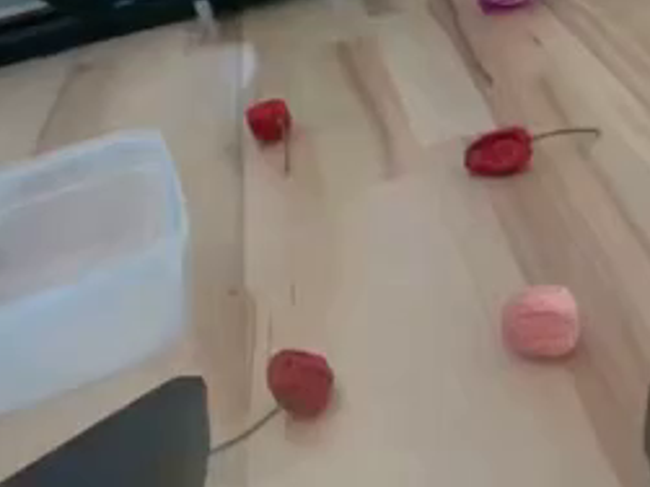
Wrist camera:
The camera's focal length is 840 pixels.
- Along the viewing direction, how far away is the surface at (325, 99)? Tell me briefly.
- It's about 50.6 cm away.
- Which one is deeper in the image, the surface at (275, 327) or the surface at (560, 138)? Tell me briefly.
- The surface at (560, 138), by depth.
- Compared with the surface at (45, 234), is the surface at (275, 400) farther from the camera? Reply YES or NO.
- NO
